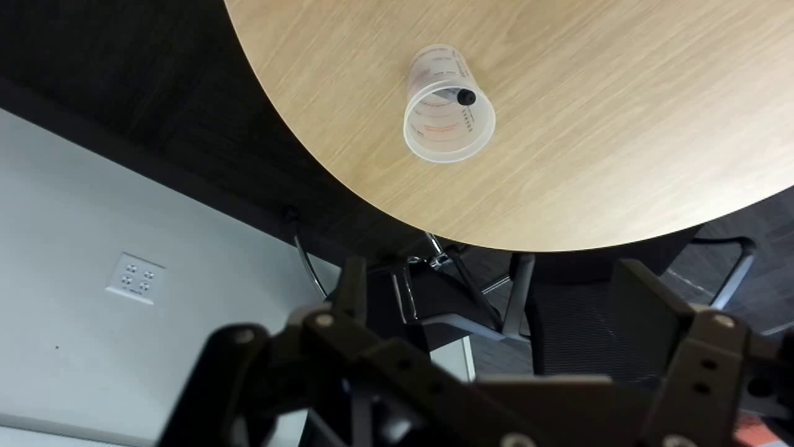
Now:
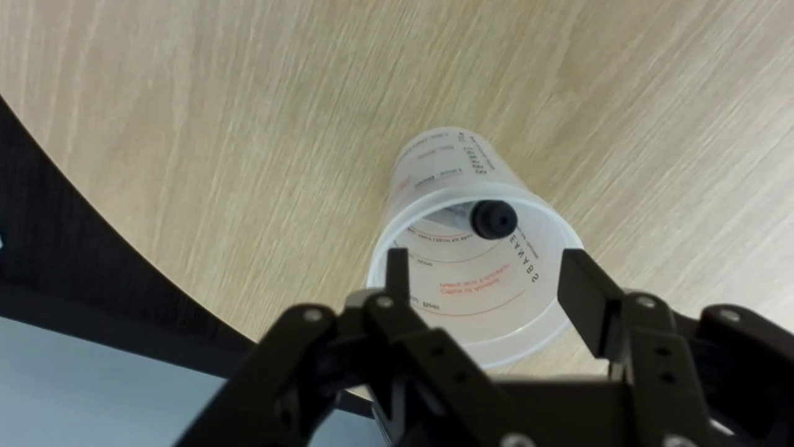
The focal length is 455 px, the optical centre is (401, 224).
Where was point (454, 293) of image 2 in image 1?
[432, 129]
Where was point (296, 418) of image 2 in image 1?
on the gripper
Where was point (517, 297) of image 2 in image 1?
[460, 137]
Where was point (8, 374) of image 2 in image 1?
out of view
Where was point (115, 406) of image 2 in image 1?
[75, 190]
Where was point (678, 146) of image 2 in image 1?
[551, 85]
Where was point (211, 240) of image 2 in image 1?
[298, 73]
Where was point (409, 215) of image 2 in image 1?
[432, 87]
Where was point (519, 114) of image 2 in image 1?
[482, 48]
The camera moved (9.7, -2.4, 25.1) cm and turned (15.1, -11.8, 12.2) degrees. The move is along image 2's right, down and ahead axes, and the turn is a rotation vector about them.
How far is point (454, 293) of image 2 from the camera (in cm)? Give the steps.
Match in image 1: (432, 129)
Lens distortion: small
Without the rotation = (432, 129) rotated by (-15.1, 11.8, -12.2) degrees = (518, 234)
Shift in x = 518 - 454 = 64 px
Pixels from centre = 518 - 401 = 117 px
Depth = (focal length * move right - pixels from centre * move ahead) / shift = (455 * 9.7 - 117 * 25.1) / 64 = (4413.5 - 2936.7) / 64 = 1476.8 / 64 = 23.1 cm
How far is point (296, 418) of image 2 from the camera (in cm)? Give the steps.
Match in image 1: it moves with the camera, so can't triangulate
Depth ≈ 9.6 cm
